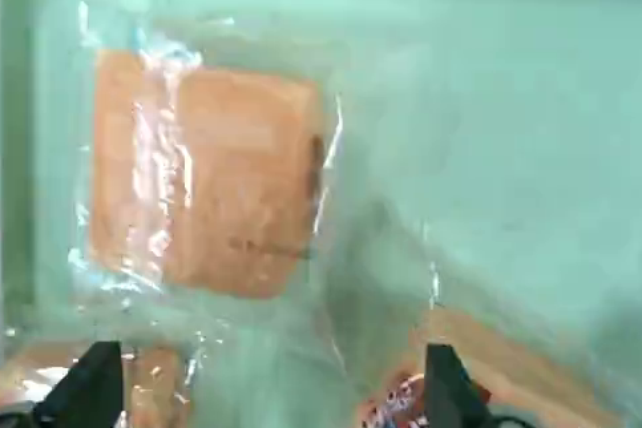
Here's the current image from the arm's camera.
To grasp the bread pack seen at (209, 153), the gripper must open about 8.7 cm.
